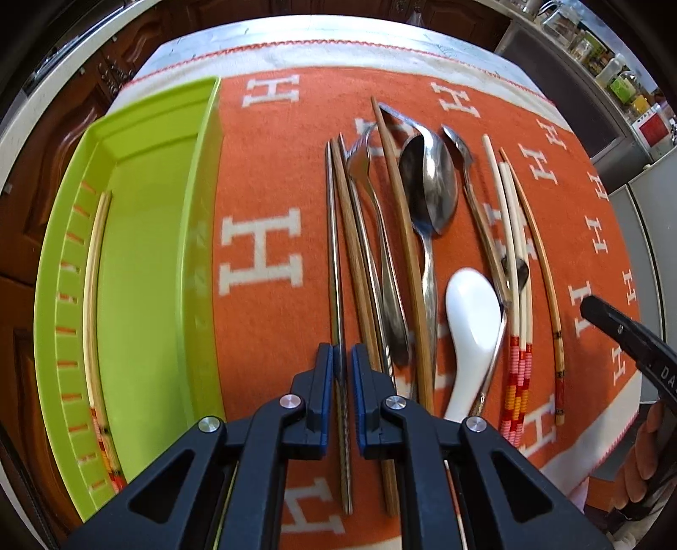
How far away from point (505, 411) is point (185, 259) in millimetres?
190

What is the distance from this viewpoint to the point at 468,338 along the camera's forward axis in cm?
12.0

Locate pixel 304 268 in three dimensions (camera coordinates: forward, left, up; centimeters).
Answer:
(13.7, 1.7, 1.0)

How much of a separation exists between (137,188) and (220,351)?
0.435 ft

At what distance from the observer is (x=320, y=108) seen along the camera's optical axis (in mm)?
165

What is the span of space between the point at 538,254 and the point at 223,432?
0.23 m

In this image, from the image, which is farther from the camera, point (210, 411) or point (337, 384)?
point (337, 384)

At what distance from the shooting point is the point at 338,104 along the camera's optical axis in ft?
0.55

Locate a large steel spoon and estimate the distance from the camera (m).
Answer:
[431, 186], 0.134 m

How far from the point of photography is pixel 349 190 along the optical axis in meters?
0.15

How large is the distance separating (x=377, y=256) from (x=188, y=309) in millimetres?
99

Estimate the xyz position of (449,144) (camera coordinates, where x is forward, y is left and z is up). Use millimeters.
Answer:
(164, -86, 109)

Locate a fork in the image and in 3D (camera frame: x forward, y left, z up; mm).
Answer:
(360,160), at (147, -14, 78)

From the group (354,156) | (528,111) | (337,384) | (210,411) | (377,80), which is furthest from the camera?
(528,111)

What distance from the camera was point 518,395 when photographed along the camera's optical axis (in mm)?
125

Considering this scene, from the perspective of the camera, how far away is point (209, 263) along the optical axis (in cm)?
12.7

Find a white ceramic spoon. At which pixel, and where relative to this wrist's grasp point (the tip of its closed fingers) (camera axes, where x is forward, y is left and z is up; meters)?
(473, 313), offset (-0.004, -0.074, 0.021)

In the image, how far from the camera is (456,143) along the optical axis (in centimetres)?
15.7

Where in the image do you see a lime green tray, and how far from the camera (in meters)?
[140, 236], 0.129 meters

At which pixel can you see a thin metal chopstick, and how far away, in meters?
(334, 236), 0.141 meters

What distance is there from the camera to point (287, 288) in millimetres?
133
